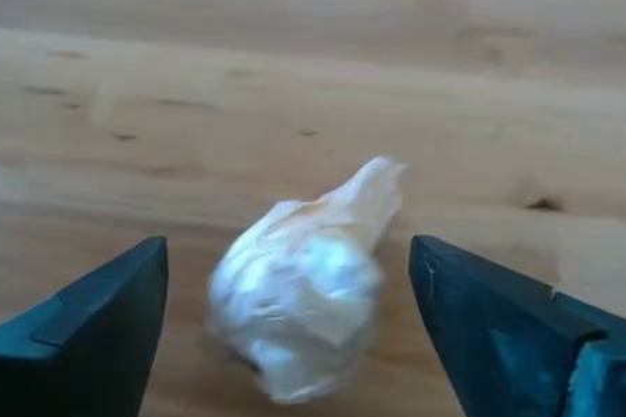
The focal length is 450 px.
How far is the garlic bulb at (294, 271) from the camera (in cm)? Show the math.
True size ≈ 3.7 cm
Opposite edges: (224, 256), (377, 290)
Size in the image = √((377 − 224)² + (290 − 256)²) = 157 px
Distance = focal length × true size ÷ size in the image = 450 × 3.7 ÷ 157 = 10.6 cm
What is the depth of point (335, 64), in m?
0.154
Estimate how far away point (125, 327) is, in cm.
7.7
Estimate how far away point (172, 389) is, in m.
0.127
